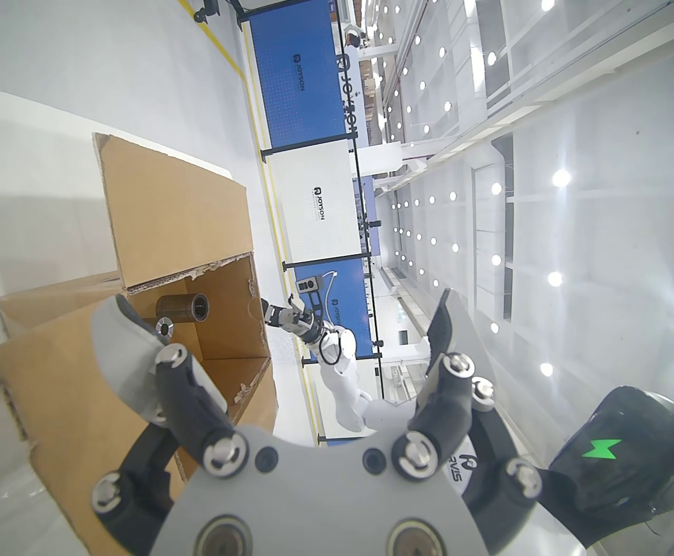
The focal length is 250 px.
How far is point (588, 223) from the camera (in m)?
3.205
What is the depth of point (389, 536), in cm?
4.7
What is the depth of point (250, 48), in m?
2.725
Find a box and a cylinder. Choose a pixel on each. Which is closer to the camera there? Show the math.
Box: pixel (181, 226), depth ≈ 25.7 cm
Cylinder: pixel (188, 307), depth ≈ 41.7 cm
Compare the depths: 25.7 < 41.7
Closer: box
